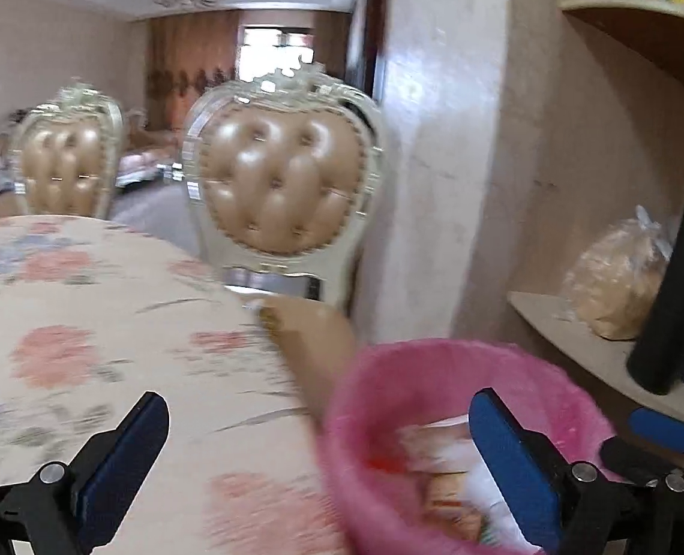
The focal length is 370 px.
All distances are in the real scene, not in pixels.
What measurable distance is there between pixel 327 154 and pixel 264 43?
15.696 feet

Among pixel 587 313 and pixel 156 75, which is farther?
pixel 156 75

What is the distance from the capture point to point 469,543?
0.473 feet

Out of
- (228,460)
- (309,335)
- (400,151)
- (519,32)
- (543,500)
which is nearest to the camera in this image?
(543,500)

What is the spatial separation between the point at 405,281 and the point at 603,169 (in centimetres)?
46.4

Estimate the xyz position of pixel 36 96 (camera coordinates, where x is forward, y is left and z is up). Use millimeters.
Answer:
(2505, 3132, 1963)

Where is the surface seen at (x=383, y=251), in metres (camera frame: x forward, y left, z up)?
(1.031, -0.115, 0.073)

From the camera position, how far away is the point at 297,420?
244mm

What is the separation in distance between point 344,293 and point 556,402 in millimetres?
734

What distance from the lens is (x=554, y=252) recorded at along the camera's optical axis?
401 millimetres

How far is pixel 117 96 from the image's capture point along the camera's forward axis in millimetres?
4095

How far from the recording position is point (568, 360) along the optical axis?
34.7cm

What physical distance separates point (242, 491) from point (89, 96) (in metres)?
1.322

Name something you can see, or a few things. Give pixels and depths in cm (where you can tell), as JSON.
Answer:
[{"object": "tall black flask", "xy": [678, 287]}, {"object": "bagged loaf", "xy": [612, 276], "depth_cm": 32.4}, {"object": "bin", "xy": [438, 545], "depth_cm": 14.3}, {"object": "round table", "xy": [18, 347], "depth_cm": 25.1}]

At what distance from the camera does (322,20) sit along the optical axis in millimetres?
4233

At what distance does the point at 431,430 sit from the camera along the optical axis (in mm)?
327

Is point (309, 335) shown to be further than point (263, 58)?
No

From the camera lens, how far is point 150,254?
1.551ft
